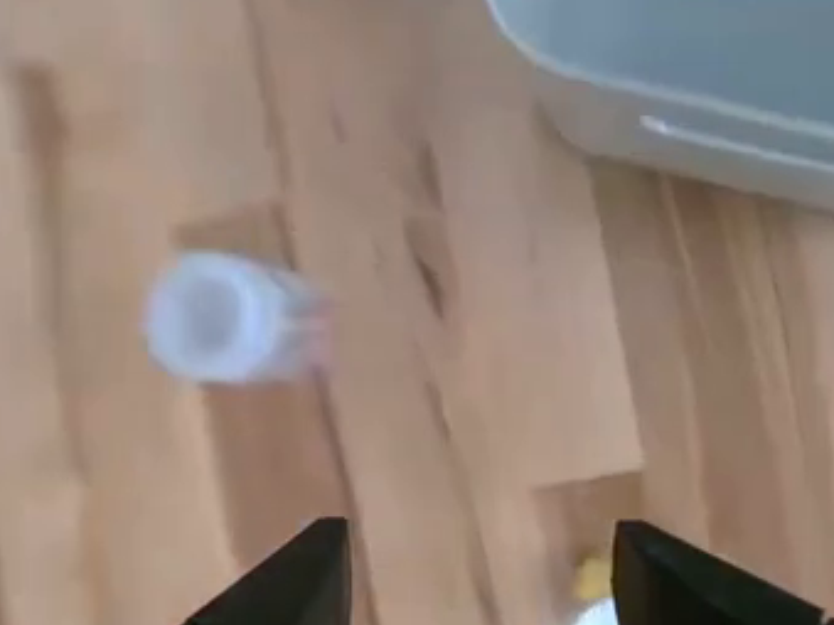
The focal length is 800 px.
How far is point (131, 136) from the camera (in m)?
0.259
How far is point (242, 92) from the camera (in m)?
0.252
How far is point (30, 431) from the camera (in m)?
0.271
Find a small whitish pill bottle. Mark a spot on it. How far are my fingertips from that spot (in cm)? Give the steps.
Where the fingertips would meet: pixel (493, 551), depth ≈ 10.9 cm
Small whitish pill bottle: pixel (232, 323), depth ≈ 19.3 cm
Ahead = object depth − fingertip depth = 19.3 − 10.9 = 8.4 cm
Right of the fingertips ≈ -5.5 cm
Down from the fingertips ≈ -4.1 cm
Total distance = √(ahead² + right² + down²) = √(8.4² + (-5.5)² + (-4.1)²) = 10.8 cm
